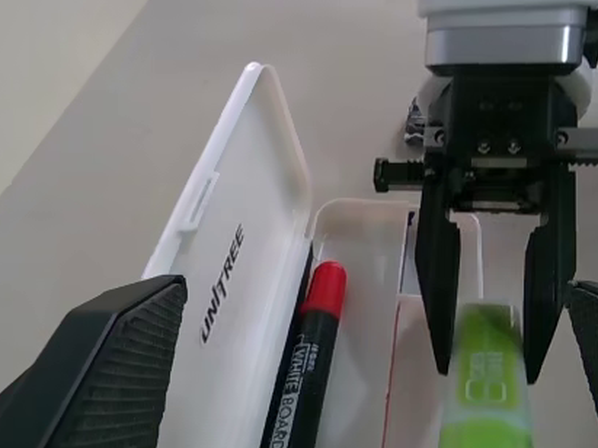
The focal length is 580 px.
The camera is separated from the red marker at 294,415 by 206 millimeters.
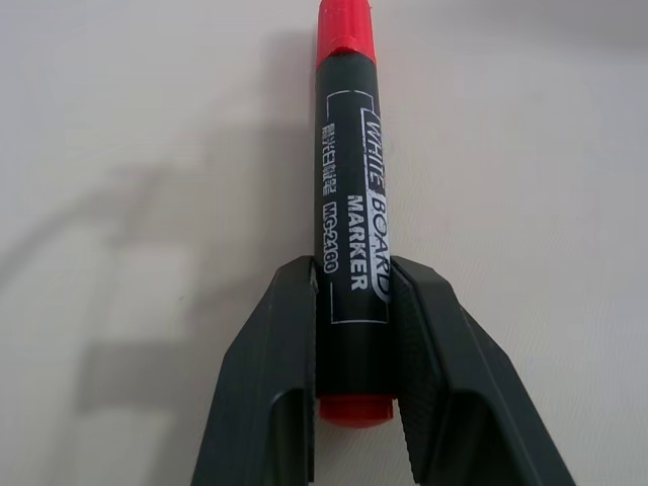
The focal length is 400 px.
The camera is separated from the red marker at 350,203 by 92 millimeters.
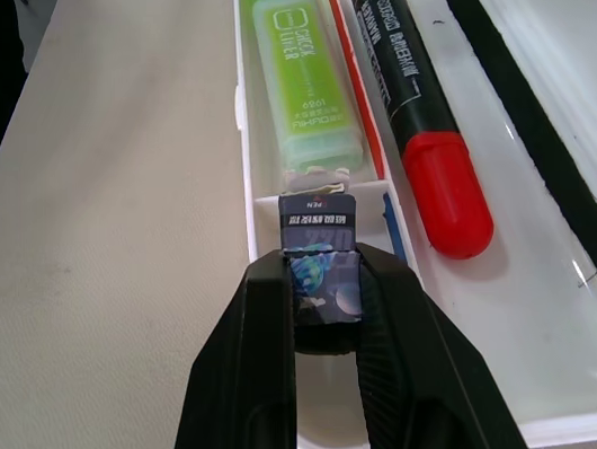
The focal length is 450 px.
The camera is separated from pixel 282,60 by 141 millimeters.
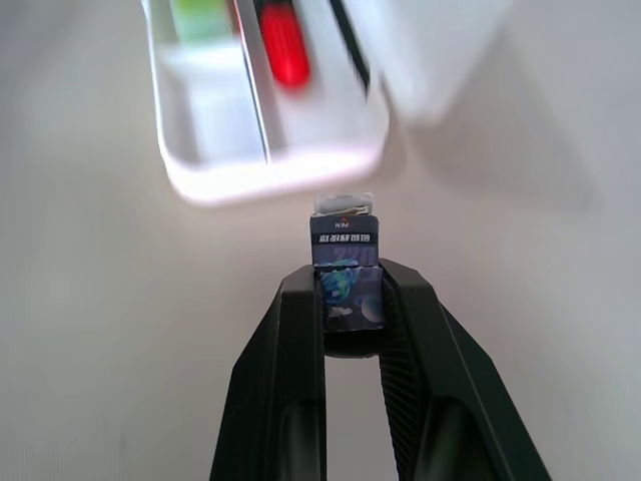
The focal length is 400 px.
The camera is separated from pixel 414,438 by 64 millimeters.
